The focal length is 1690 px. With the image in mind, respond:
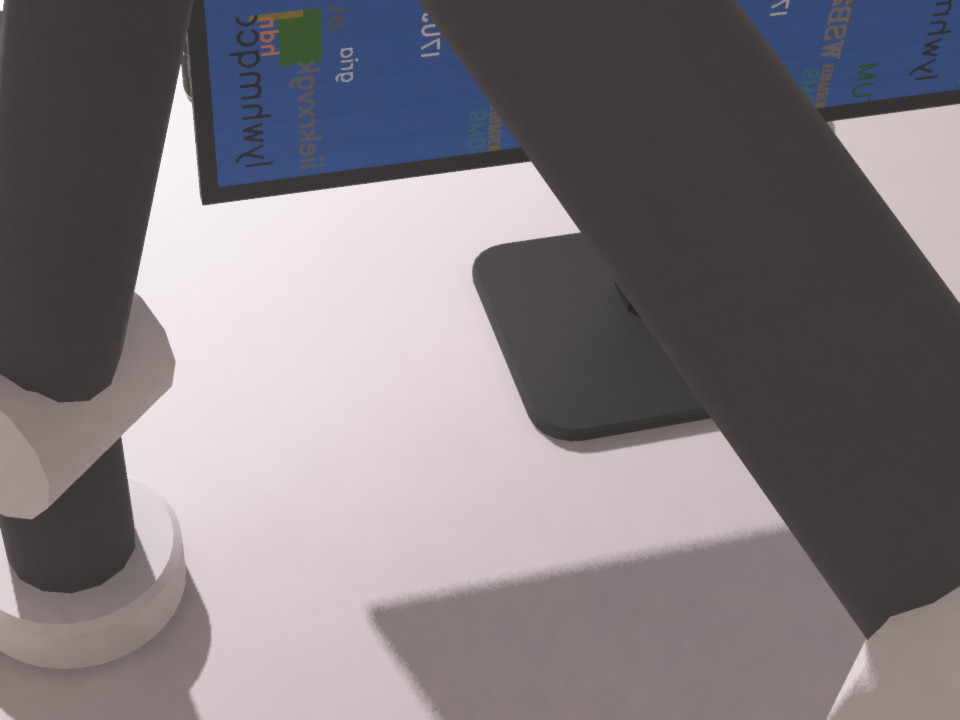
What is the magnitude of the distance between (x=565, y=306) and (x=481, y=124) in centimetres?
17.8

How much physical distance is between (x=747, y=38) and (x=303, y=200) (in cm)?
73.5

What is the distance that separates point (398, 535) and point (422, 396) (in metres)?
0.106

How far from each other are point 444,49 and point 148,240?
306 millimetres

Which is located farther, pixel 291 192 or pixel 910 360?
pixel 291 192

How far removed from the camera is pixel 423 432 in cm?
96.3

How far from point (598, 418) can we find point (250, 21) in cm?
30.7

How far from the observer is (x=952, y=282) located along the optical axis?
107.9cm

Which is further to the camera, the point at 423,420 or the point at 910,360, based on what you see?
the point at 423,420

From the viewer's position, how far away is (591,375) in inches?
38.91

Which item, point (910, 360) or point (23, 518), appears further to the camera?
point (23, 518)

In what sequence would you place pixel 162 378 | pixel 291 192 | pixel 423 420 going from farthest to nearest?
pixel 423 420, pixel 291 192, pixel 162 378

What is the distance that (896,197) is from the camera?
3.740ft

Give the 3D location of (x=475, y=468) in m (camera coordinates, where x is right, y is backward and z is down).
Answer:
(-0.003, -0.945, 0.061)

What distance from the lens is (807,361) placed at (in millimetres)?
375

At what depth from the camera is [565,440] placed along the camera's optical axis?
3.152ft

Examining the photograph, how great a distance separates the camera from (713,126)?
1.253 ft

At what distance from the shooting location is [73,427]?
734 millimetres

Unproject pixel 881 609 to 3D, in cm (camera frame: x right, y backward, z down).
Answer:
(9.0, -38.0, 5.6)

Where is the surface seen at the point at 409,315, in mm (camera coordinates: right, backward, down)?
(-43, -1033, -27)

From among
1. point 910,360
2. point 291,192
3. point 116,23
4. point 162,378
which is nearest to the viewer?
point 910,360

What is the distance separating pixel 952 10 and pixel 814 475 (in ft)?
2.007

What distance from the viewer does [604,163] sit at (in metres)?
0.390
